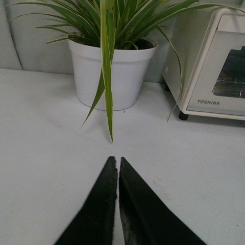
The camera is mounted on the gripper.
required lateral move for the oven at pixel [218, 66] ... Right
the oven at pixel [218, 66] along-axis offset from fingertips ... 256 mm
